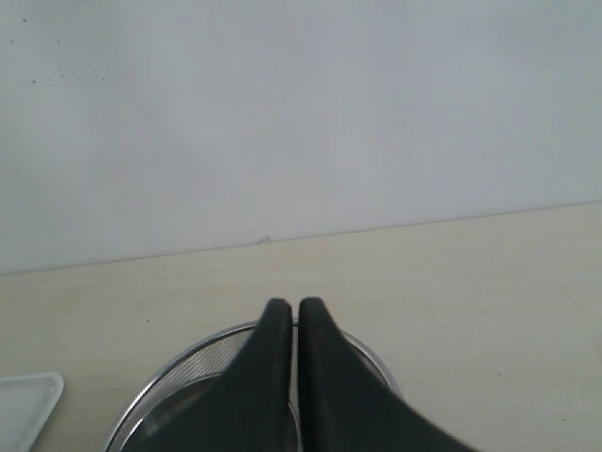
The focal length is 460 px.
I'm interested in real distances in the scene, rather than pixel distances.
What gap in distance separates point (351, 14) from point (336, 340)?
44.9 cm

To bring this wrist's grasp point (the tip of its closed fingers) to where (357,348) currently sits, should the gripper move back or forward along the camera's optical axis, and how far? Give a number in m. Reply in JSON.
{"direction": "forward", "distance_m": 0.242}

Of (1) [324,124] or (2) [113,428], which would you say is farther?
(1) [324,124]

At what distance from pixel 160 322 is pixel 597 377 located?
449 mm

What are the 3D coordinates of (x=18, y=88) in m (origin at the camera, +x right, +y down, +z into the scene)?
(-0.340, -0.139, 0.566)

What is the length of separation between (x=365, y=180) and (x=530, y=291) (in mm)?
222

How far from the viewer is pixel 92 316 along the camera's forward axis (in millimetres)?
603

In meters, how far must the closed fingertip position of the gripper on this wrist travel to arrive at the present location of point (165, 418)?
0.309

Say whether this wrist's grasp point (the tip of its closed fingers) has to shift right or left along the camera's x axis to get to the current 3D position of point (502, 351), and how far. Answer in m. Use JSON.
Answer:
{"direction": "right", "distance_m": 0.184}

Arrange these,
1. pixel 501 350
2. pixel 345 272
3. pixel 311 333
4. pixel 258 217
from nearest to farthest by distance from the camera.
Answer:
pixel 311 333 → pixel 501 350 → pixel 345 272 → pixel 258 217

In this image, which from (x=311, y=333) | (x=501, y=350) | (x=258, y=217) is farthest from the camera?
(x=258, y=217)

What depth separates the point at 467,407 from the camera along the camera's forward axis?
383 mm

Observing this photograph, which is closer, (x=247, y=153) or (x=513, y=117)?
(x=513, y=117)

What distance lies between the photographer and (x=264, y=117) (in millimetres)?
553

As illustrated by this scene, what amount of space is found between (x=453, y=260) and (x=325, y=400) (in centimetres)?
50.6

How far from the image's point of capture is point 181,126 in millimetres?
571

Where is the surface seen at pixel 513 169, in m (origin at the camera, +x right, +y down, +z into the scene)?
(0.257, -0.041, 0.562)

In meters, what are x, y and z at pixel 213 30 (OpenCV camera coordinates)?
(-0.092, -0.186, 0.504)

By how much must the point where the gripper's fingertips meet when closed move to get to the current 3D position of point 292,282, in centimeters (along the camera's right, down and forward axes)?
(-0.9, 6.6, 45.6)

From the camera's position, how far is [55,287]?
687 millimetres

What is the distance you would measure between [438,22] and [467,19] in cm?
2.9

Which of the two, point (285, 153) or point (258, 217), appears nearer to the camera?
point (285, 153)

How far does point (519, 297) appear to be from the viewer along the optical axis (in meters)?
0.473

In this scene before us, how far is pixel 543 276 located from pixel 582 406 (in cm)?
15.7

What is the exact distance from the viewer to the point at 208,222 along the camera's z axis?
0.648m

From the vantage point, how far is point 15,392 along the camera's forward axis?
1.654 ft

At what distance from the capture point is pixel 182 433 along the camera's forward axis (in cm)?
6.2
